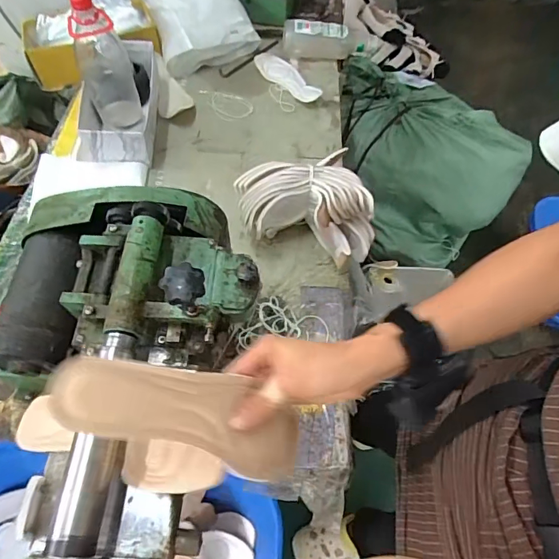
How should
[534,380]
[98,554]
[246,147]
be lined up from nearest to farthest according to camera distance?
[98,554] < [534,380] < [246,147]

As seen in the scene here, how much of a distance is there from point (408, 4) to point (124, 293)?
8.108ft

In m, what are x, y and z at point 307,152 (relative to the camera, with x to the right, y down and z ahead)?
(0.061, -0.273, 0.930)

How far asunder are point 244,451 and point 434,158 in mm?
1043

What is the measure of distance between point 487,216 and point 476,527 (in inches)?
37.96

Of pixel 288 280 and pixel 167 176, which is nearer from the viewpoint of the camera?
pixel 288 280

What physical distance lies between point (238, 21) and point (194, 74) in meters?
0.161

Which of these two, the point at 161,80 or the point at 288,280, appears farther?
the point at 161,80

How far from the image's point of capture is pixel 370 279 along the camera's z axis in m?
1.162

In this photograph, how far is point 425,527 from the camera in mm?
491

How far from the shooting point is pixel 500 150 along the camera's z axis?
1123 mm

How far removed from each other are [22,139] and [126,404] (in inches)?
48.06

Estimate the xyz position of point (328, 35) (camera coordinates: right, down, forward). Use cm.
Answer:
(11.7, -57.7, 102.2)

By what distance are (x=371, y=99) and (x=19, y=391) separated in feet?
3.733

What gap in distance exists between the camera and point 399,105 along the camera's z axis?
1.232 meters

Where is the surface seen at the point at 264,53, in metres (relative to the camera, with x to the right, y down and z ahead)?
(-0.036, -0.555, 1.061)

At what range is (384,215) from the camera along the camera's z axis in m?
1.312

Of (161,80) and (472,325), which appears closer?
(472,325)

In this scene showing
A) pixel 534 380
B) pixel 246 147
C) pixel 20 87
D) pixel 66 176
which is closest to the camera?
pixel 534 380

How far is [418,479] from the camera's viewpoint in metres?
0.529

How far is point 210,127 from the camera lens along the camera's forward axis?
0.932 metres

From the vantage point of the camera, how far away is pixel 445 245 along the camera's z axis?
4.464 feet

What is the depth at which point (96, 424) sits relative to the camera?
11.17 inches
